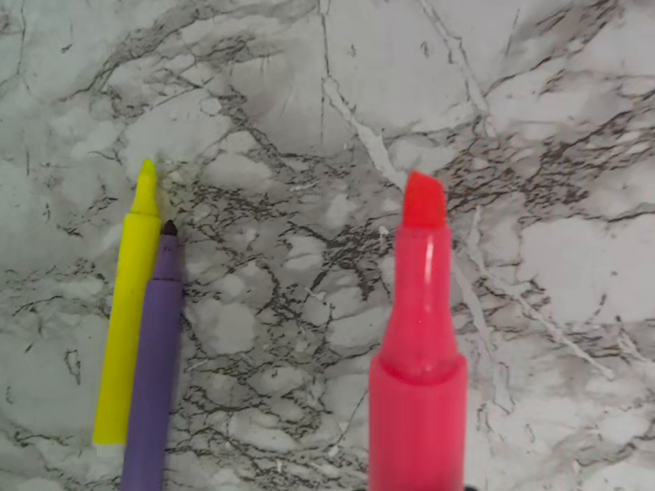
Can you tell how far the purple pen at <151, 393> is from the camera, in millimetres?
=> 214
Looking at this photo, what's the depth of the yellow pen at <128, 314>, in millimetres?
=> 223
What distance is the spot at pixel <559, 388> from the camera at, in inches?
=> 6.4
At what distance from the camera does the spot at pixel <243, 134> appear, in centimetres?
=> 23.1
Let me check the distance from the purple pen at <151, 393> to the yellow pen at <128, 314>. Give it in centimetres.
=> 3.4
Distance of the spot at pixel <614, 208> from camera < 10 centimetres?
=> Nope
